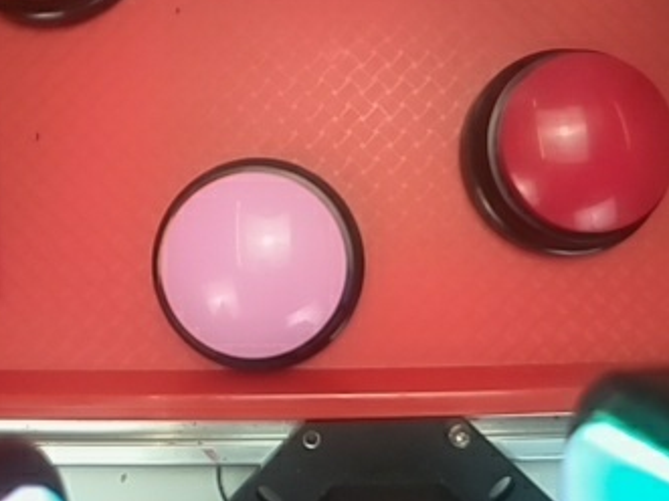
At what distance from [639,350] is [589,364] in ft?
0.080

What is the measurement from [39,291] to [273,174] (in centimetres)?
11.7

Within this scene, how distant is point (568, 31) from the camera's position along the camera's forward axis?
0.293m

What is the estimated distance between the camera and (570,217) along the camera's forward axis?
0.254m

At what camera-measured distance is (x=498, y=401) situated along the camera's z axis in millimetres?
271

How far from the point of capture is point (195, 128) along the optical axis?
28.8cm

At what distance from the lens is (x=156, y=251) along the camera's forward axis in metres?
0.257

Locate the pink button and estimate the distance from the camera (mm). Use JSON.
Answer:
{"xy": [257, 263], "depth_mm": 251}

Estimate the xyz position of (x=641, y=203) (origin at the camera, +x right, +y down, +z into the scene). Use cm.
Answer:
(11.9, -1.8, 25.5)

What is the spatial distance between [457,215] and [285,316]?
9.0cm

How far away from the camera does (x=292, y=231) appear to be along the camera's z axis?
25.2cm

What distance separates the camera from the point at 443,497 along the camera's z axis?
0.842ft

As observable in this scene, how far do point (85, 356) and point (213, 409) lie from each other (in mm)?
61

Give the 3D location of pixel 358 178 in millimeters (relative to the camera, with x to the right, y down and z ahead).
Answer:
(10, -31, 289)

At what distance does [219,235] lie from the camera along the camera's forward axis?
25.1 centimetres
